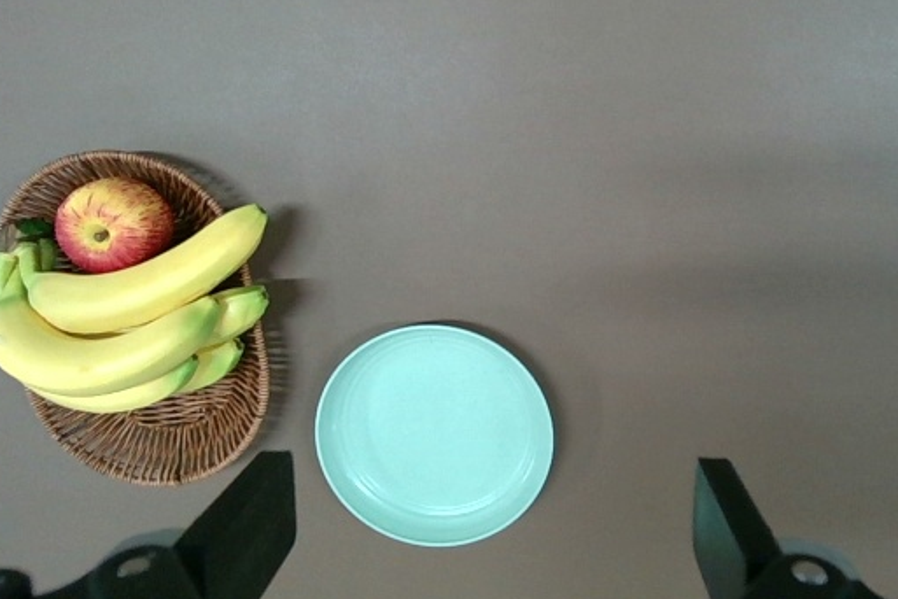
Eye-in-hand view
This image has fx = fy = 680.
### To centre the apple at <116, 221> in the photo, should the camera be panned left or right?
Left

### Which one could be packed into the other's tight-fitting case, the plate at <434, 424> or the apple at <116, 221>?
The apple

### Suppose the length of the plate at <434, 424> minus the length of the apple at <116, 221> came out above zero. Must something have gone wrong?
No

